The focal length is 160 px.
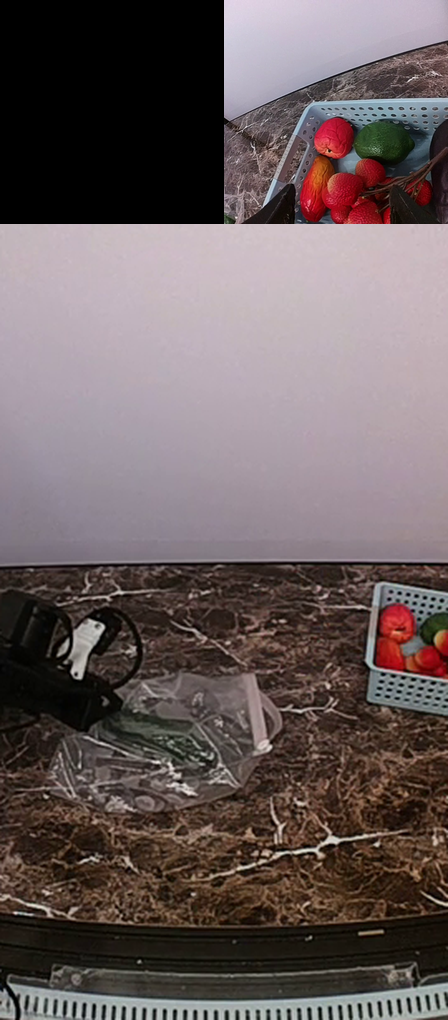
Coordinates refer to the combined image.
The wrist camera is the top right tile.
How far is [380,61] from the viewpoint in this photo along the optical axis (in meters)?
0.39

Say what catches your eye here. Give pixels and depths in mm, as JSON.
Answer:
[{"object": "green fruit", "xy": [383, 141], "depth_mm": 197}, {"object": "basket", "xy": [383, 108], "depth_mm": 210}, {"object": "wrinkled red fruit", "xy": [333, 136], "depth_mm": 240}, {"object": "brown stem", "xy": [411, 177], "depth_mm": 138}]

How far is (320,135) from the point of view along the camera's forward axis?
0.25 meters

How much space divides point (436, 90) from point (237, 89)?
707 mm

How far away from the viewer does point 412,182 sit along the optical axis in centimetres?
13.8

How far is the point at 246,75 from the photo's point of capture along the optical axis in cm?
52.6

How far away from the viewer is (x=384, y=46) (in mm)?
384

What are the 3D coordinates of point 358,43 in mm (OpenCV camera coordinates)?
(58, -179, 388)

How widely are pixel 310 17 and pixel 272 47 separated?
153 millimetres

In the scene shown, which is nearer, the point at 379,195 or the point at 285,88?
the point at 379,195

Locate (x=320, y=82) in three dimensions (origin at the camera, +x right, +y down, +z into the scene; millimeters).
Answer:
(-47, -87, 472)

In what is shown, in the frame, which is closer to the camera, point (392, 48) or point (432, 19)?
point (432, 19)

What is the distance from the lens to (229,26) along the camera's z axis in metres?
0.37

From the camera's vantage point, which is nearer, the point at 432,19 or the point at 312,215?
the point at 312,215

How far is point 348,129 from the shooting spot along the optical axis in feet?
0.85

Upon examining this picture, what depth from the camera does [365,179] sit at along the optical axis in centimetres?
16.7

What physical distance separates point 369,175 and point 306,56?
0.38 metres

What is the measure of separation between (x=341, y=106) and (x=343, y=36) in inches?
8.94
